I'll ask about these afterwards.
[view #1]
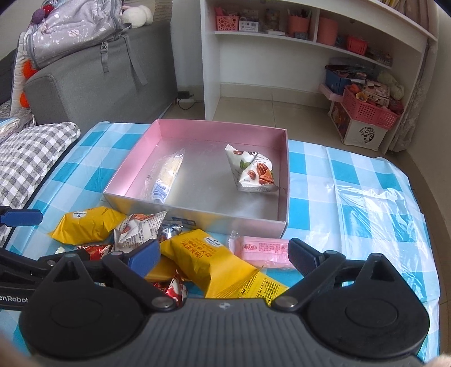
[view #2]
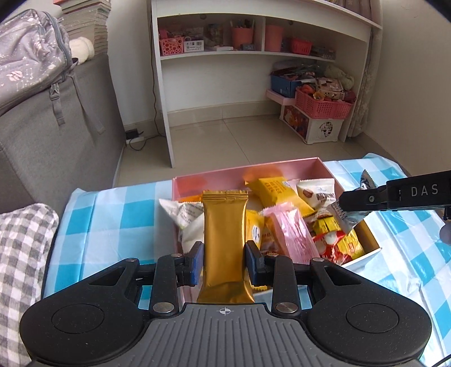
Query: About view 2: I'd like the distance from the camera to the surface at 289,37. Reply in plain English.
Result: About 87.7 centimeters.
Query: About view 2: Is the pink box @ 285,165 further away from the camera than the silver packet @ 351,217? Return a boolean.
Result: True
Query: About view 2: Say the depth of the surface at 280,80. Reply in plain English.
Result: Looks like 104.2 centimeters.
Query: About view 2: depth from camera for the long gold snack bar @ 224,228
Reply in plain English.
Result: About 15.4 centimeters from the camera.
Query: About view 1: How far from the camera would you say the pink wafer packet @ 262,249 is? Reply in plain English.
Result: Depth: 22.8 centimeters.
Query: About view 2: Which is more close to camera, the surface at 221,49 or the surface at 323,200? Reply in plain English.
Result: the surface at 323,200
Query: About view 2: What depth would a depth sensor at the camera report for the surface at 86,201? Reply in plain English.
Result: It's roughly 32.5 centimeters from the lens.
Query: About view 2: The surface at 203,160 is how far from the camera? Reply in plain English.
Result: Roughly 94.3 centimeters from the viewpoint.
